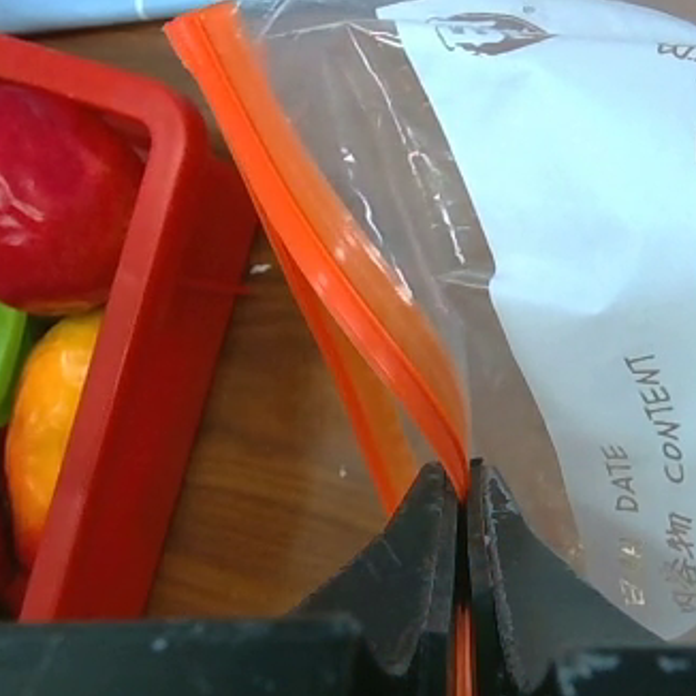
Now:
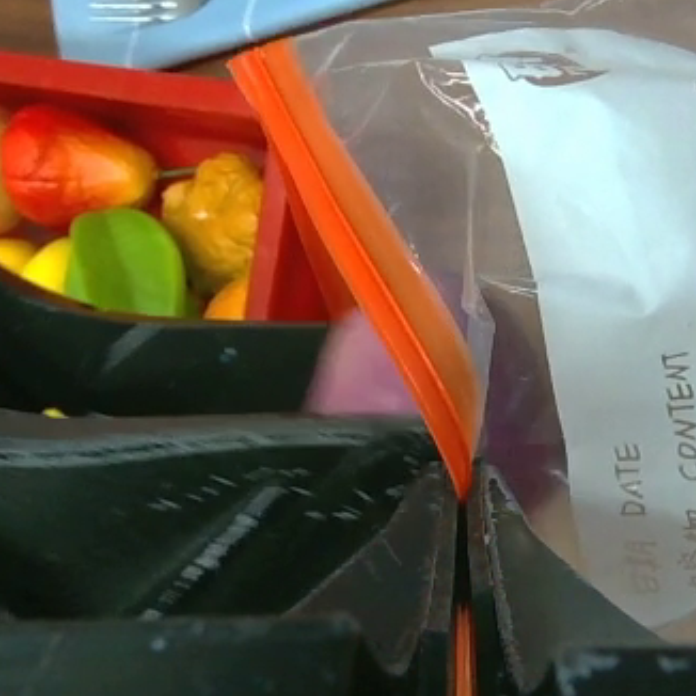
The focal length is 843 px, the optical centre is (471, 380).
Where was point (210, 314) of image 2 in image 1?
[51, 340]
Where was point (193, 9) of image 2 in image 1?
out of view
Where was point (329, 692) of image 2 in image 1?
on the gripper
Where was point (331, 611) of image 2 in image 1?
on the gripper
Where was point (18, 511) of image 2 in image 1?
out of view
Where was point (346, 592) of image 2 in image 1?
on the gripper
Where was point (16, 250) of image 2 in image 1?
out of view
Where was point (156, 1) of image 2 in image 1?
out of view
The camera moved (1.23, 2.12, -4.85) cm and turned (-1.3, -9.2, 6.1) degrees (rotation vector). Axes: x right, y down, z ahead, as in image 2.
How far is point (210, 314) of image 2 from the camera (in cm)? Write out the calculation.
Match in image 1: (51, 340)
Lens distortion: small
Corrected for the turn = (51, 340) rotated by (1.3, 9.2, -6.1) degrees = (206, 359)
Disparity in y = 359 - 314 = 45 px
Pixels from centre = 359 - 380 = -21 px
Depth = (focal length * move down - pixels from centre * move ahead) / disparity = (843 * 2.12 - (-21) * (-4.85)) / 45 = (1787.16 - 101.85) / 45 = 1685.31 / 45 = 37.5 cm
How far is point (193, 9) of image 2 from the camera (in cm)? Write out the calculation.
Match in image 1: out of view, so can't triangulate
Estimated depth: about 42.1 cm
